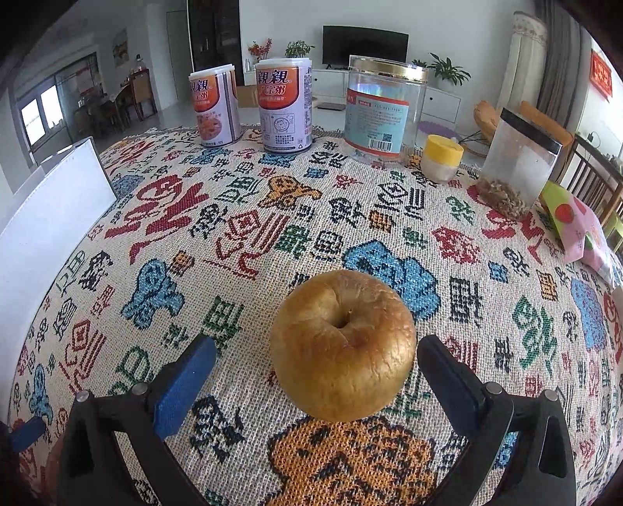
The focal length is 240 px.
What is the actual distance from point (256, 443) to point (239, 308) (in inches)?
3.20

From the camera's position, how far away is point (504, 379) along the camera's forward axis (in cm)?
10.8

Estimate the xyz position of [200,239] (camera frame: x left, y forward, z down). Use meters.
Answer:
(0.093, 0.179, -0.023)

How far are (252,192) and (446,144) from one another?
0.716 feet

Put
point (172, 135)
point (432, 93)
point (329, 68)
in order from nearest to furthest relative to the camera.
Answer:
point (172, 135) → point (432, 93) → point (329, 68)

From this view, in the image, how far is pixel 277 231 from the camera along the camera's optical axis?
0.603ft

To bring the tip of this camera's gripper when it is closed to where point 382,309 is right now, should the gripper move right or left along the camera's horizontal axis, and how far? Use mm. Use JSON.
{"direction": "right", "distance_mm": 24}

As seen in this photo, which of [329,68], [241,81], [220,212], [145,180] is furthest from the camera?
[241,81]

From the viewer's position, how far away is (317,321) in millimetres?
86

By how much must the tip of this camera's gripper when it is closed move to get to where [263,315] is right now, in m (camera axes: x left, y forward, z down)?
(0.032, 0.010, -0.008)

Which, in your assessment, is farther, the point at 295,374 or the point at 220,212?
the point at 220,212

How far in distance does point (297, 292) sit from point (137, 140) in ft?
1.87

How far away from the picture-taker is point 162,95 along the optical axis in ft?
8.34

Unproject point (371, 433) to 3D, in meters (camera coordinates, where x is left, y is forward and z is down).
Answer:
(-0.029, 0.098, 0.084)

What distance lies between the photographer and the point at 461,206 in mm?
212

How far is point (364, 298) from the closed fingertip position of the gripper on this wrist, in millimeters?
49

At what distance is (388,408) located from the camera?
0.11 metres

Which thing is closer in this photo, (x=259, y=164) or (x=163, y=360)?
(x=163, y=360)

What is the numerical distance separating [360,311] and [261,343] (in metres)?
0.07

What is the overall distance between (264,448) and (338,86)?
8.839 feet

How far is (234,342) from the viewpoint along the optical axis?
5.03 inches

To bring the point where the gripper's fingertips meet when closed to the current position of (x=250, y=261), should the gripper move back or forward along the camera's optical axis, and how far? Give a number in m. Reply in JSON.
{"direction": "forward", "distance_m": 0.036}

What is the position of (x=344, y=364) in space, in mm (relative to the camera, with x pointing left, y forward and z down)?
(-10, 74, 32)

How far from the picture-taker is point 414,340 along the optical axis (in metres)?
0.09

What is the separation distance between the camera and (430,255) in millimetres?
170

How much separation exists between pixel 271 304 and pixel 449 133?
2.46 m

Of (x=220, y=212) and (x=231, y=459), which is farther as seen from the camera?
(x=220, y=212)
